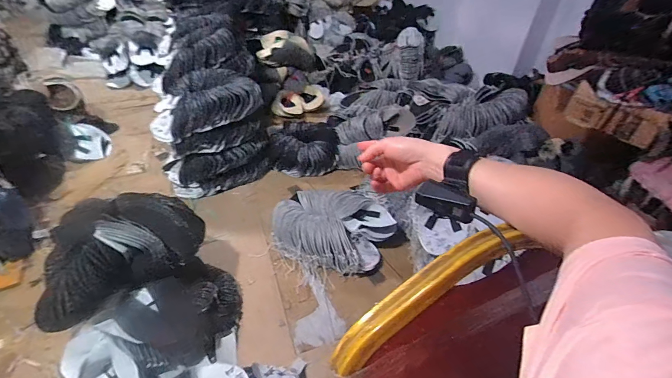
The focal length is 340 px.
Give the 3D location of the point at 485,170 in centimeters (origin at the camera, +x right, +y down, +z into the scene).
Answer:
(18.4, -2.3, 42.2)

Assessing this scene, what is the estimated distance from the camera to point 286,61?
2.243m

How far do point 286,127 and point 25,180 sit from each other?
127.1cm

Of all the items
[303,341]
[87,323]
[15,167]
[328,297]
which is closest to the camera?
[87,323]

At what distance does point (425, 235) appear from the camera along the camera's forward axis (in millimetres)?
1183

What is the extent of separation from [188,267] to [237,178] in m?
0.652

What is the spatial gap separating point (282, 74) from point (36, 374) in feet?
5.990

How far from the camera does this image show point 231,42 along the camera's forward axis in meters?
1.765

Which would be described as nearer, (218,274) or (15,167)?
(218,274)

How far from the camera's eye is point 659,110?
1.161m

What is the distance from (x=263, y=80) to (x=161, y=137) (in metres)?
0.891

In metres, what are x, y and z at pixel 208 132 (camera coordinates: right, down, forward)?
(-0.574, -0.254, 1.546)

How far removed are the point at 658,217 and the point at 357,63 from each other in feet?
6.435

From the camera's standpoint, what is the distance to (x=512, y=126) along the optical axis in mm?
1593

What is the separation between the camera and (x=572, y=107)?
1366mm

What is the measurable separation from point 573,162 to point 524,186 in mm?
1470

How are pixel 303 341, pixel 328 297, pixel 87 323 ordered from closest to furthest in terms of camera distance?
pixel 87 323, pixel 303 341, pixel 328 297

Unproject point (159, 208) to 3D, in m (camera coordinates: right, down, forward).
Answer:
(-0.569, 0.062, 1.103)

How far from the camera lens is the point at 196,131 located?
1.519 m

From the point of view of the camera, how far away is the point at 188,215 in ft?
3.865

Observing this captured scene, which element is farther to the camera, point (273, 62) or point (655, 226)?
point (273, 62)

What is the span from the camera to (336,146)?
1.779m

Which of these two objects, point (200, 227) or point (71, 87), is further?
point (71, 87)
